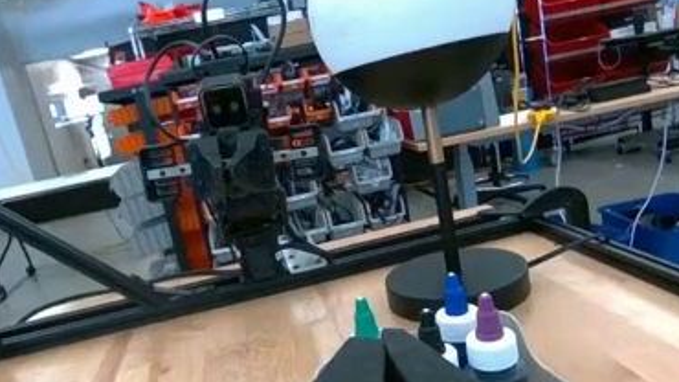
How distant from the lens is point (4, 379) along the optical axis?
24.80 inches

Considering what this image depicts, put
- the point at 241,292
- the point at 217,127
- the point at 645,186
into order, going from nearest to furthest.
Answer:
the point at 217,127
the point at 241,292
the point at 645,186

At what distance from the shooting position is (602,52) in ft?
13.403

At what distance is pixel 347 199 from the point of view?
228.5cm

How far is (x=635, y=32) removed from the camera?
4007 millimetres

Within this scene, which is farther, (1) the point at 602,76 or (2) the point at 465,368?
(1) the point at 602,76

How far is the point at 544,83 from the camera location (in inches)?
155.76

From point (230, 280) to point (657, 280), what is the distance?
19.54 inches

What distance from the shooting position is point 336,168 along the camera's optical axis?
7.321ft

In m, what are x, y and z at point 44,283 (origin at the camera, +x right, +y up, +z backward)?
(-1.820, -0.572, -3.555)

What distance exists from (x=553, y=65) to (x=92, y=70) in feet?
11.191

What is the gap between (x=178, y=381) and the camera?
55.1 cm

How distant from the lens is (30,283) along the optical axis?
3606mm

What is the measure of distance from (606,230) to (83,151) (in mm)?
3807

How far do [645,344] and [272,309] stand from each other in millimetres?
391

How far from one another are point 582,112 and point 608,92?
0.921ft

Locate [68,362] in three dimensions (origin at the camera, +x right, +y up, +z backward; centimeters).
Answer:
(-30.6, -19.4, -64.4)

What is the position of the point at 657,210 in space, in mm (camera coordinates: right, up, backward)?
(1407, -90, -2661)

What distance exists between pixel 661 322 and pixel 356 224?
5.644 ft

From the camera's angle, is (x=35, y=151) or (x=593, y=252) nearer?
(x=593, y=252)

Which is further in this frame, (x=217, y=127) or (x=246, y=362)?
(x=217, y=127)

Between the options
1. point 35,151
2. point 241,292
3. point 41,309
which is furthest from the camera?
point 35,151

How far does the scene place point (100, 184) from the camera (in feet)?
12.117
